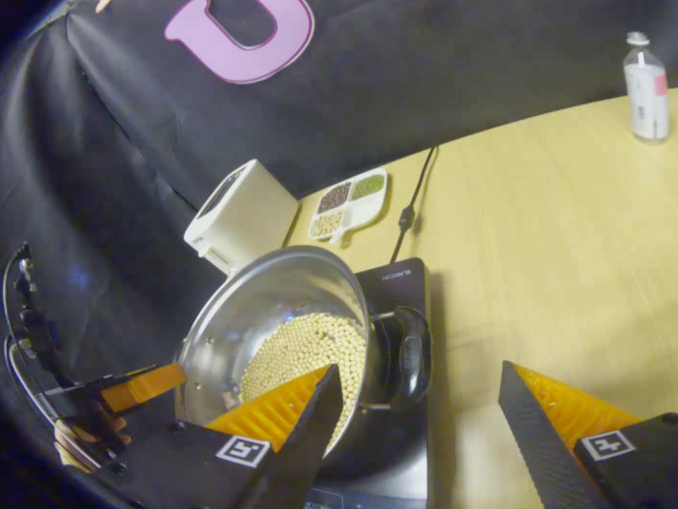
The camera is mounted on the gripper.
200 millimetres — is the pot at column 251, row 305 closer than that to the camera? no
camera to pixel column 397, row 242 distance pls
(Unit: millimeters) about 410 millimetres
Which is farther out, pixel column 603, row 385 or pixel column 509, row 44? pixel column 509, row 44
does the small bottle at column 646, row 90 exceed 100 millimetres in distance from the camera yes
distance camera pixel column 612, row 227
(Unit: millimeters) about 237 millimetres
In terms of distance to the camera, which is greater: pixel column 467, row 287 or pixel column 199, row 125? pixel column 199, row 125
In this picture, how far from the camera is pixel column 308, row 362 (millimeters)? about 296 millimetres
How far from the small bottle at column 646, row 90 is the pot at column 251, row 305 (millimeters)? about 583 millimetres
